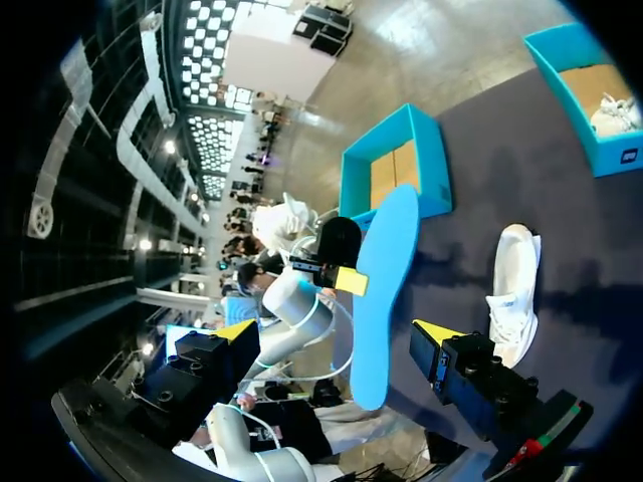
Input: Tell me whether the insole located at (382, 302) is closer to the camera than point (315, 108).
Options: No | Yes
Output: Yes
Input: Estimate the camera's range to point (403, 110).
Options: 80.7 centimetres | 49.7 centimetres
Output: 49.7 centimetres
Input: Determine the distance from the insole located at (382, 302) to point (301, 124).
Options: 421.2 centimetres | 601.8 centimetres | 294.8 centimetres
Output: 601.8 centimetres
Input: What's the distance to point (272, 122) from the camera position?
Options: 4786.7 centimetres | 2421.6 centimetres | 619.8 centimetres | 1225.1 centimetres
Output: 619.8 centimetres
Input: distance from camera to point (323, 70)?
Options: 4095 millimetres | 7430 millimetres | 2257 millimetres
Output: 4095 millimetres
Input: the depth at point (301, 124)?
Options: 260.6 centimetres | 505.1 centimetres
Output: 505.1 centimetres
